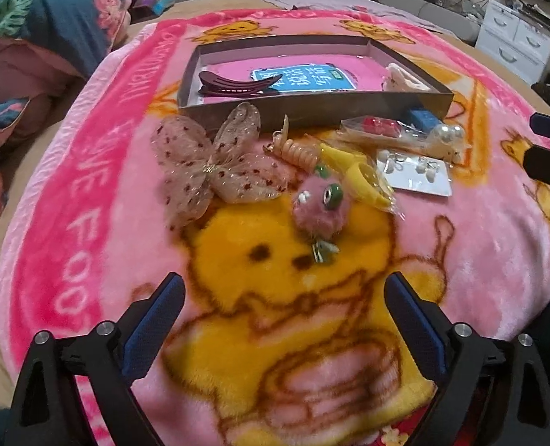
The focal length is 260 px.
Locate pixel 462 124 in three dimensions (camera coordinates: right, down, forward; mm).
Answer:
(246, -126, 253)

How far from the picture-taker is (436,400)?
1.66 inches

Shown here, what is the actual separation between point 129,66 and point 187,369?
51.9cm

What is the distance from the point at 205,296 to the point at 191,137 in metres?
0.113

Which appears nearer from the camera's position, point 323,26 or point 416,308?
point 416,308

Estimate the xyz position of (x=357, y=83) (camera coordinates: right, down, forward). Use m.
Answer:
(0.108, -0.184, 0.290)

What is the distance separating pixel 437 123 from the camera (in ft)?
0.682

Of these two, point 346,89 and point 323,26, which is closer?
point 346,89

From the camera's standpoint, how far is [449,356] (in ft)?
0.183

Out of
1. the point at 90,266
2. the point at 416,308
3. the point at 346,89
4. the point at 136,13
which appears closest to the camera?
the point at 416,308

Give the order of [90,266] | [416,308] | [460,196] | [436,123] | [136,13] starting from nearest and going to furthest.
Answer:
[416,308], [90,266], [460,196], [436,123], [136,13]

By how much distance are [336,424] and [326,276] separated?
9.4 cm

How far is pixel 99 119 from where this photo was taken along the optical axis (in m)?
0.275

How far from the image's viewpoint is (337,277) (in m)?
0.144

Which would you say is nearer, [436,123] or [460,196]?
[460,196]

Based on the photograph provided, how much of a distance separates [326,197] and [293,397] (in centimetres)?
11.5

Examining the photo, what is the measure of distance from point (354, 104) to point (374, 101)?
0.072ft

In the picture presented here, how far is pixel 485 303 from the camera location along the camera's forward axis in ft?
0.446

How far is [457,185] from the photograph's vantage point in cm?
18.1

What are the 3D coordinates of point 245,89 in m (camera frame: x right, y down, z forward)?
(-0.034, -0.151, 0.261)

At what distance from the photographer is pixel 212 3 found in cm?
86.7

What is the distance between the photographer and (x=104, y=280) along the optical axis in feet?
0.476

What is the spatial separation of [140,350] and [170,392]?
7.5 centimetres
